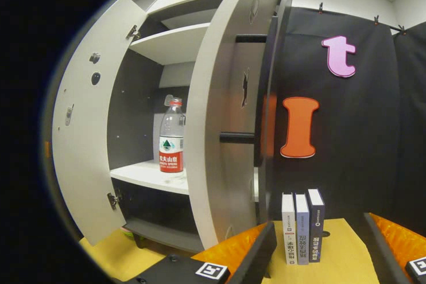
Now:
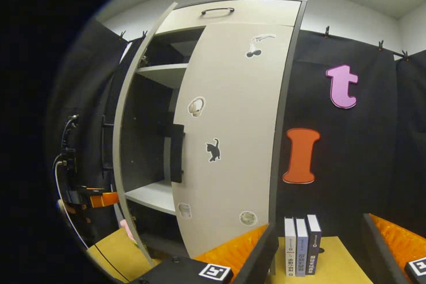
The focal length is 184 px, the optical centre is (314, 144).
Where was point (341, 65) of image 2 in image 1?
[337, 36]
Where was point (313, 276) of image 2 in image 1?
[318, 263]
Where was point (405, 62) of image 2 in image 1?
[402, 36]
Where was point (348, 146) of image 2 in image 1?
[349, 117]
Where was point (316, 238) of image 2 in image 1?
[319, 215]
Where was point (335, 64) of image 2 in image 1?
[331, 35]
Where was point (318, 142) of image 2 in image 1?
[317, 111]
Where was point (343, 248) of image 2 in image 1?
[350, 231]
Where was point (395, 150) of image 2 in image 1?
[399, 122]
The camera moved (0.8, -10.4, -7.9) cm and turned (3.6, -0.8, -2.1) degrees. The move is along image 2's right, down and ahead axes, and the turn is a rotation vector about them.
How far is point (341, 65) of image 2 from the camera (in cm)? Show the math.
Same point in image 1: (337, 36)
Lens distortion: too large to triangulate
Depth ≈ 101.4 cm
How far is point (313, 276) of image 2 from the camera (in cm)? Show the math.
Same point in image 1: (318, 263)
Lens distortion: too large to triangulate
Depth ≈ 55.7 cm
